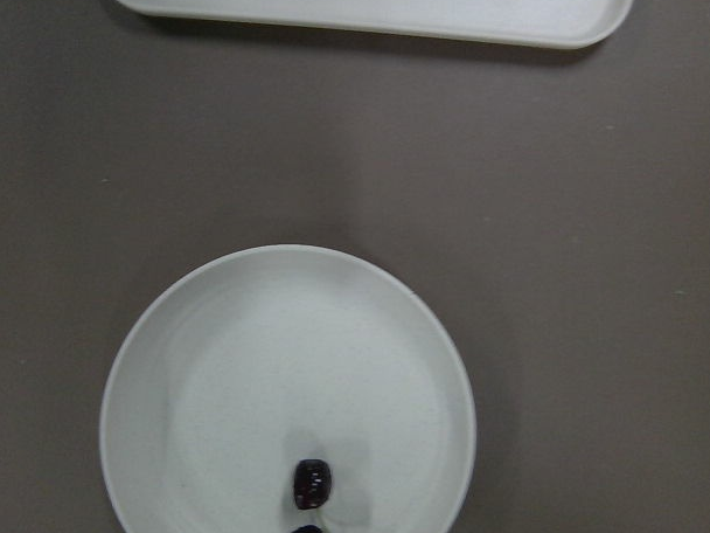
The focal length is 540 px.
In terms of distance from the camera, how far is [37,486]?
12.35 inches

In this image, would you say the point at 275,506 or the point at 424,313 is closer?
the point at 424,313

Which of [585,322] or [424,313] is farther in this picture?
[585,322]

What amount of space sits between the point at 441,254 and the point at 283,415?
130mm

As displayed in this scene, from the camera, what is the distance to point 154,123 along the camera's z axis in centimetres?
31.7

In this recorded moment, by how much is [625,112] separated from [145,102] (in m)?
0.281

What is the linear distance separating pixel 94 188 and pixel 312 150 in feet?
0.427

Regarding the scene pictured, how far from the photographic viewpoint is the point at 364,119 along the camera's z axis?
315 mm

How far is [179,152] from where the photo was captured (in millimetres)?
316

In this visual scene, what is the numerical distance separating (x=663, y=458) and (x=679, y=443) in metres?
0.012

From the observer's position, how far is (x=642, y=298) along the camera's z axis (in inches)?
12.26

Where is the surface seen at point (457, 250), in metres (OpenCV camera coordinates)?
(0.059, -0.009, 0.313)

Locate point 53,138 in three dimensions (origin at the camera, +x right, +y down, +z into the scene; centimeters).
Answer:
(-17.8, -7.5, 31.7)

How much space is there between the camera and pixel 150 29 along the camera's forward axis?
12.50 inches

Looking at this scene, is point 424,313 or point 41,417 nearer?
point 424,313

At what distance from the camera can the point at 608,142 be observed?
31.3 centimetres

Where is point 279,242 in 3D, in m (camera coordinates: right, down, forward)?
(-0.044, -0.014, 0.314)

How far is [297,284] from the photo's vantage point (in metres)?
0.303

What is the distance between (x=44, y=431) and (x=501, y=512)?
0.268 metres

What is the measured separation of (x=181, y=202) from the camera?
1.036 feet

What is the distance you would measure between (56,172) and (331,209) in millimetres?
163
